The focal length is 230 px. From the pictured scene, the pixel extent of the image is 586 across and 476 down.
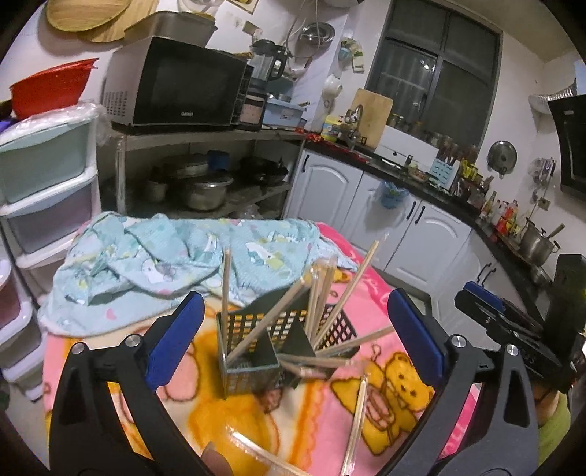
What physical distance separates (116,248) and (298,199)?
4.357 ft

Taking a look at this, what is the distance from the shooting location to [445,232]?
3.974ft

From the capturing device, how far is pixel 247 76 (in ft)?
2.307

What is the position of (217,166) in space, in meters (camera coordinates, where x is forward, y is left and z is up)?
(1.030, 0.370, 0.325)

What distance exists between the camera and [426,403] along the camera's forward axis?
0.929 feet

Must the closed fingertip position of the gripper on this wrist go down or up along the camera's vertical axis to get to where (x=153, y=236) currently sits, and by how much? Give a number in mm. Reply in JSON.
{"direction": "up", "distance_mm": 28}

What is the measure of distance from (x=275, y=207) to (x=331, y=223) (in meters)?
0.422

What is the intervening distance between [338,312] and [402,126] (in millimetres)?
1851

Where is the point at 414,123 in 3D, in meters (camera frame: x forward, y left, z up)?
(1.562, -1.042, 0.941)

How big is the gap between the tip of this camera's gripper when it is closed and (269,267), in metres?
0.369

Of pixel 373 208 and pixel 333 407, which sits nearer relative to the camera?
pixel 333 407

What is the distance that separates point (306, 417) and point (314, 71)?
1.920 meters

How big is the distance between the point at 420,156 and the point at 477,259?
3.293 ft

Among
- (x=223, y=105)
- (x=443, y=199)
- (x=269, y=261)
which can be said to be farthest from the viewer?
(x=443, y=199)

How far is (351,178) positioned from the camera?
1374 mm

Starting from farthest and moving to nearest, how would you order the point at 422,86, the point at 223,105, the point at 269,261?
1. the point at 422,86
2. the point at 223,105
3. the point at 269,261

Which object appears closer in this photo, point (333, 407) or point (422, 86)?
point (333, 407)

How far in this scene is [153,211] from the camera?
31.00 inches

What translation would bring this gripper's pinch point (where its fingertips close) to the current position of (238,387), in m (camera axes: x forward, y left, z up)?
(0.105, 0.070, -0.163)

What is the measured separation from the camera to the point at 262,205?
157.6cm

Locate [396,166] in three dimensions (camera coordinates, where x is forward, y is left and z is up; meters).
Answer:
(1.617, -0.830, 0.534)

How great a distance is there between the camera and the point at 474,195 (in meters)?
1.362

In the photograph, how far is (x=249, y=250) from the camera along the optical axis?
1.665 ft

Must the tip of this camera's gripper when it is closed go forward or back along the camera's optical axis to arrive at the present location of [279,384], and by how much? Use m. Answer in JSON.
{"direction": "forward", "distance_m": 0.146}

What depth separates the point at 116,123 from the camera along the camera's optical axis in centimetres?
47.1

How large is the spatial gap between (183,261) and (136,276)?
99 millimetres
